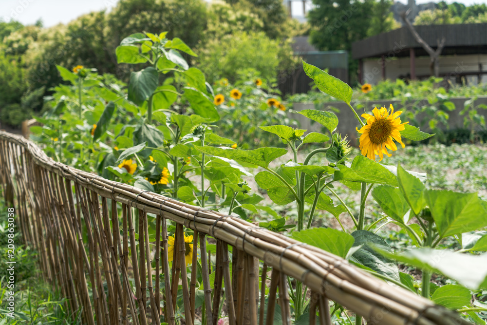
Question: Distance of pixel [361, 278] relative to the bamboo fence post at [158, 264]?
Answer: 1.21 m or so.

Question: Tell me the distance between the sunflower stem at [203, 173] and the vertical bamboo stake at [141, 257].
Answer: That's roughly 0.54 m.

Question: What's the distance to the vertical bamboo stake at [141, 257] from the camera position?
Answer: That's 2.67 m.

